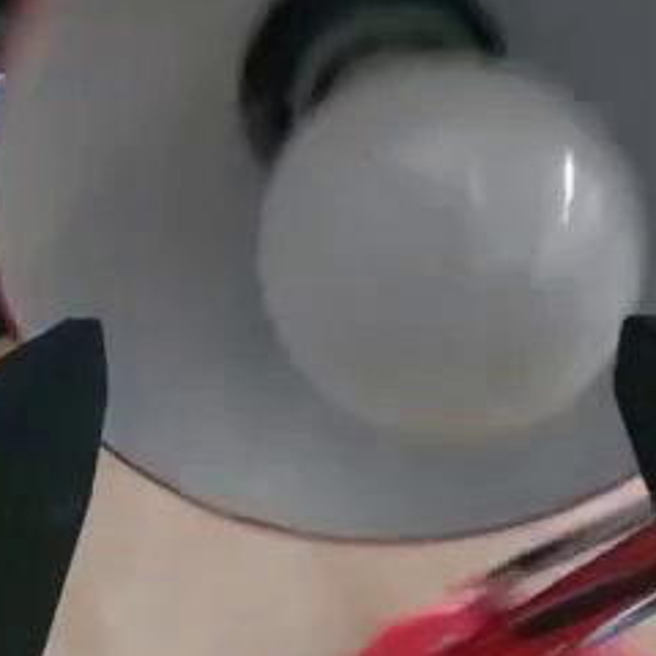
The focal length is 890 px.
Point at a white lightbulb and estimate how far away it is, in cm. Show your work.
Pixel: (446, 266)
Edge pixels: (362, 419), (532, 80)
Size in pixels = √((532 - 362)² + (419 - 80)²) = 379 px
Physical size ≈ 5.9 cm
Distance from the camera = focal length · physical size / size in pixels = 890 · 5.9 / 379 = 13.9 cm
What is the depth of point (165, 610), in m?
0.45
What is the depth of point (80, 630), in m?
0.44
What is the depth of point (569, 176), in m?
0.13
